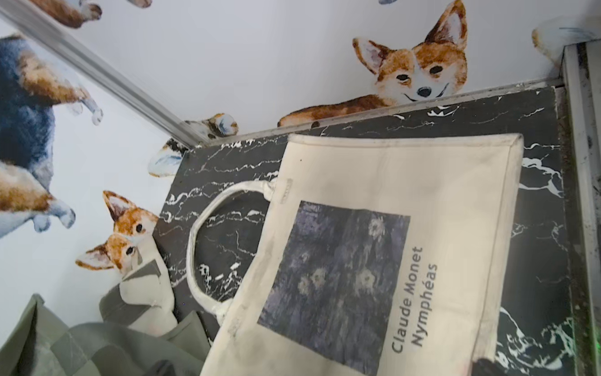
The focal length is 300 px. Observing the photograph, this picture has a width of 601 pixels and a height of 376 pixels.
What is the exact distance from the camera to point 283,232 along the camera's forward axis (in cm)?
43.6

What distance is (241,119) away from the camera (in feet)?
2.117

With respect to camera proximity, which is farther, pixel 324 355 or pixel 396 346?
pixel 324 355

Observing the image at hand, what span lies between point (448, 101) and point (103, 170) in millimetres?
637

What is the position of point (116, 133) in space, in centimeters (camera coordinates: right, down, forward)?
(-37.1, -10.2, 65.4)

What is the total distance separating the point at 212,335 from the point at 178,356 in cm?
5.9

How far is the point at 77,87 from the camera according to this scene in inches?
23.81

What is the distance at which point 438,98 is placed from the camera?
0.452 metres

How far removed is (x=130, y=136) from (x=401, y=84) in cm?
55.6

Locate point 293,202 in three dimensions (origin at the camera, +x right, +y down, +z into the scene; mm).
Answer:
(-9, 21, 448)

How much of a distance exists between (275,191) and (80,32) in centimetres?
41.8

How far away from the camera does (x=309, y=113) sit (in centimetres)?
56.9

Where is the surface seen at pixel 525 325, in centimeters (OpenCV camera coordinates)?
(20.9, 11.9, 25.7)

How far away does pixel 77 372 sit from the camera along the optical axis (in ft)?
1.016

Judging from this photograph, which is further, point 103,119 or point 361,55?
point 103,119

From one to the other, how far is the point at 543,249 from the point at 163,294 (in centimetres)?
55.5

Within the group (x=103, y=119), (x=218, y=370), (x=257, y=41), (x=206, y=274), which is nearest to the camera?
(x=218, y=370)

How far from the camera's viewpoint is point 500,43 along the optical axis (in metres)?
0.365

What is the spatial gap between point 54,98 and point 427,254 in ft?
2.172

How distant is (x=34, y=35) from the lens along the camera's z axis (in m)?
0.547

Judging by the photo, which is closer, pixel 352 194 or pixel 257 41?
pixel 352 194

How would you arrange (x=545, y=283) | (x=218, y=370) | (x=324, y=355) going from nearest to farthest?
(x=545, y=283)
(x=324, y=355)
(x=218, y=370)

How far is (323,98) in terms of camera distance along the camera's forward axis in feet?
1.733
